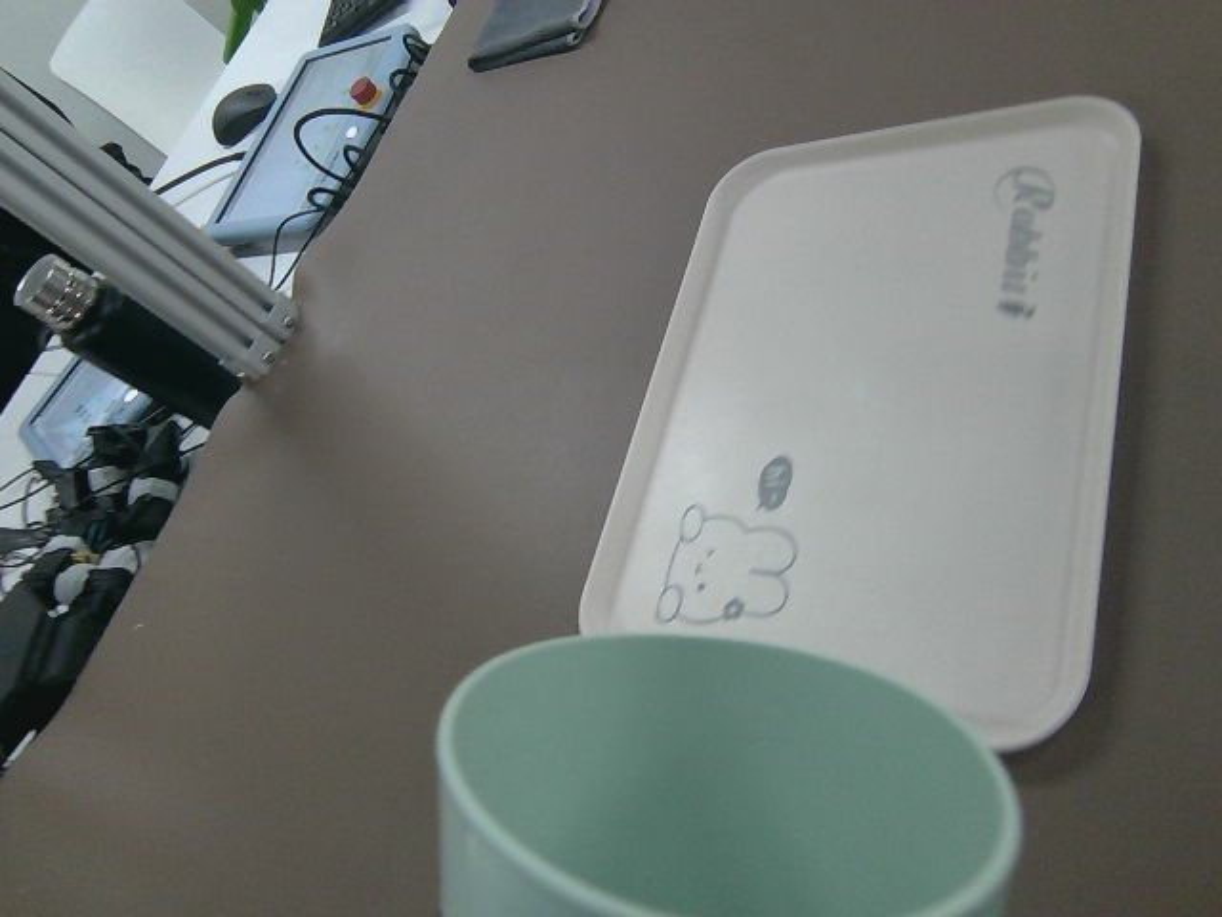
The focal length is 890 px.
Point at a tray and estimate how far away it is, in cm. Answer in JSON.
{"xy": [867, 467], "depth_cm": 40.1}
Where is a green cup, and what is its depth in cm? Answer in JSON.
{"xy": [642, 774], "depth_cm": 16.4}
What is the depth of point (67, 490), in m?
0.866
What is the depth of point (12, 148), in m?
0.531
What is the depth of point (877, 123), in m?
0.505
